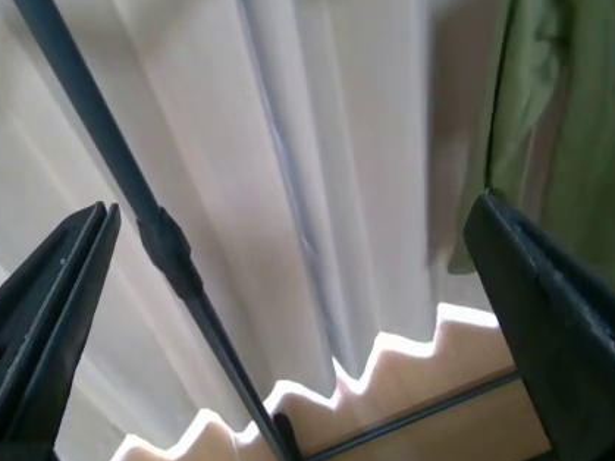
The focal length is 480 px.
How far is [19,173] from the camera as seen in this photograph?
19.17 inches

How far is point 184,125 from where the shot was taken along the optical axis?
532mm

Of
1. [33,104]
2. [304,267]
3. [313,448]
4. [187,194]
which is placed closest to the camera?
[33,104]

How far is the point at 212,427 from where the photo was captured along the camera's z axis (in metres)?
1.108

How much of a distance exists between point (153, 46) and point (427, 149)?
1.364 feet

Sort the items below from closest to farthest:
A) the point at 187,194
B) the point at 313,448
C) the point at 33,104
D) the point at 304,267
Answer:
the point at 33,104
the point at 187,194
the point at 304,267
the point at 313,448

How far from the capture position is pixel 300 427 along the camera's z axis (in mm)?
1098

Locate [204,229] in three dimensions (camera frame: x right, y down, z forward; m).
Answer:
(-0.142, -0.002, 0.648)

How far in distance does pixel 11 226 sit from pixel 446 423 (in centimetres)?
95.6

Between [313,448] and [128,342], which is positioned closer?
[128,342]

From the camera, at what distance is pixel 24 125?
1.492ft

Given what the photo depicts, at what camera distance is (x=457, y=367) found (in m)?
1.144

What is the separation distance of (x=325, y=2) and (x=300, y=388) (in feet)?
2.777

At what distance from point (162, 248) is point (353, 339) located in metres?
0.706

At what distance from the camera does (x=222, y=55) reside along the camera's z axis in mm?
490

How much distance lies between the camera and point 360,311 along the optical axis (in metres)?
0.965

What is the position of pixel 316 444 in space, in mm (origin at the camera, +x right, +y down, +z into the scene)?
(19, 484, 1077)

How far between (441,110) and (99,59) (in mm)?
446

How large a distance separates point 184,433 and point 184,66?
86.0cm

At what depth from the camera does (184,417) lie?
1.024 meters

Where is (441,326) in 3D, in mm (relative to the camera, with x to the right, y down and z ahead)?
(326, 237, 1210)

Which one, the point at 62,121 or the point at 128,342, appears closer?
the point at 62,121

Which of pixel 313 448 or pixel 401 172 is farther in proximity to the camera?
pixel 313 448
